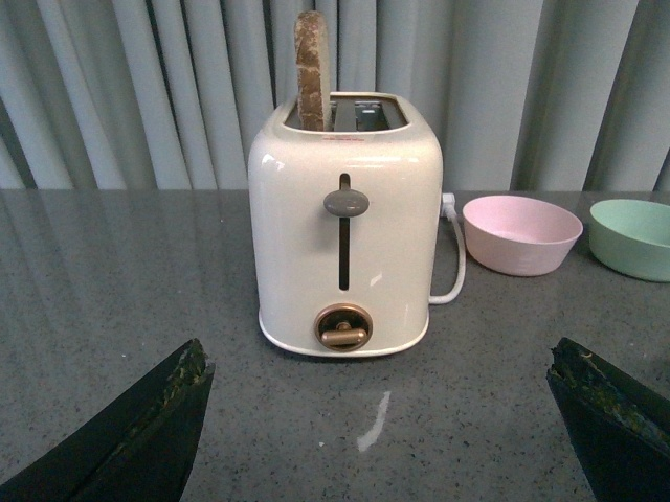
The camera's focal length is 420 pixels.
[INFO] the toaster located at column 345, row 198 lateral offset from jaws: 3 mm to the left
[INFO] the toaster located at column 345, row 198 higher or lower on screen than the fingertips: higher
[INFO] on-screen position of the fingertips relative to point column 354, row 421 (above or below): above
